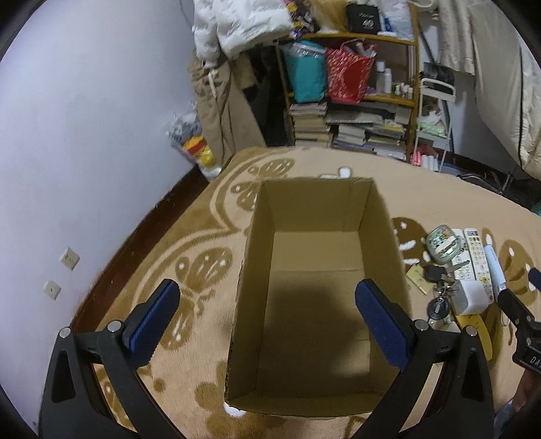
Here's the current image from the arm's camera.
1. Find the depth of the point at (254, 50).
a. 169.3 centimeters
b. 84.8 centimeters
b
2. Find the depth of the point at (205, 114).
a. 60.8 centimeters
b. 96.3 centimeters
b
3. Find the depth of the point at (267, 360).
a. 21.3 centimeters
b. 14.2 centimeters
a
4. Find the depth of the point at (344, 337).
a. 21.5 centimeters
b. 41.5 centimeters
a
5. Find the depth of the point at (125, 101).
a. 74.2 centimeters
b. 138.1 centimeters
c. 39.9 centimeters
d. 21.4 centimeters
a
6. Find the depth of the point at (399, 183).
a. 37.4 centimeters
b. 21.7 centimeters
a
